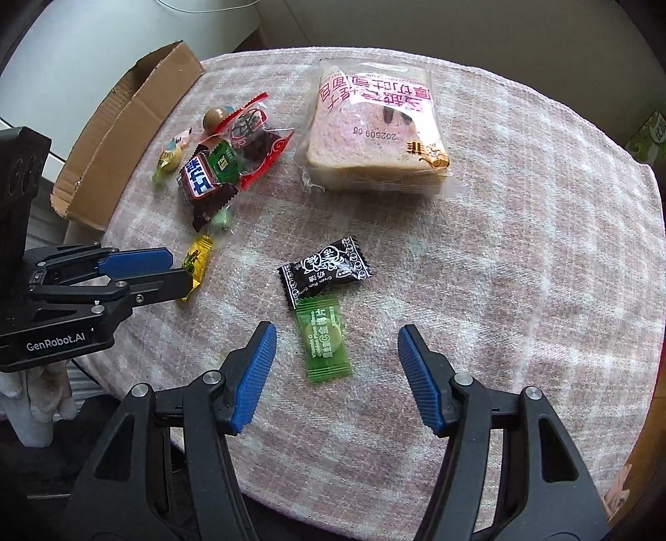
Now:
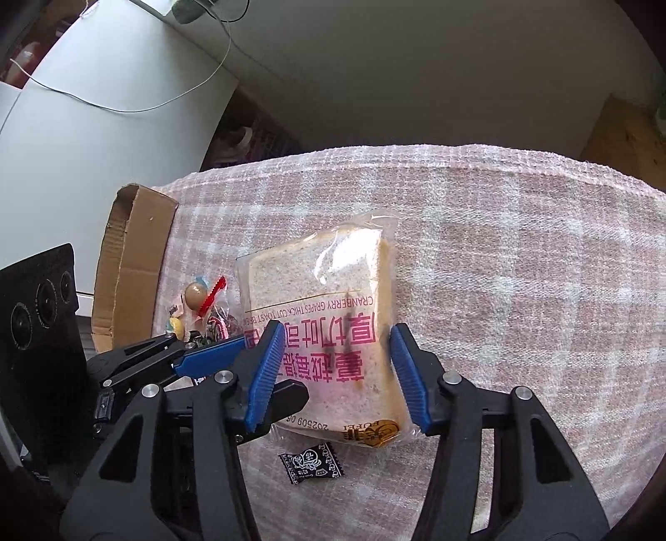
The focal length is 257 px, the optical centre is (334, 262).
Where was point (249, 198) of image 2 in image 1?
[295, 61]
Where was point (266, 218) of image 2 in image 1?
[313, 70]
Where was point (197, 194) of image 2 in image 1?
[233, 62]
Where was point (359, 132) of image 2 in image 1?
hidden
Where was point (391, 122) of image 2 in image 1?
hidden
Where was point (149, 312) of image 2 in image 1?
[137, 156]
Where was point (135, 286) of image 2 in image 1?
[138, 122]
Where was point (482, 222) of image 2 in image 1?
[484, 98]
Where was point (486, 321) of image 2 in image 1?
[493, 145]
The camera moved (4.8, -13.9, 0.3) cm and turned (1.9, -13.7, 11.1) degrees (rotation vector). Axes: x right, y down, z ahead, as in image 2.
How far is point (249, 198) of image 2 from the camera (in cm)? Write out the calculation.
Match in image 1: (295, 61)
Lens distortion: too large to triangulate
Estimated depth ~ 21.9 cm
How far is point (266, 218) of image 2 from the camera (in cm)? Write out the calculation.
Match in image 1: (313, 70)
Lens distortion: too large to triangulate
Estimated depth ~ 20.3 cm
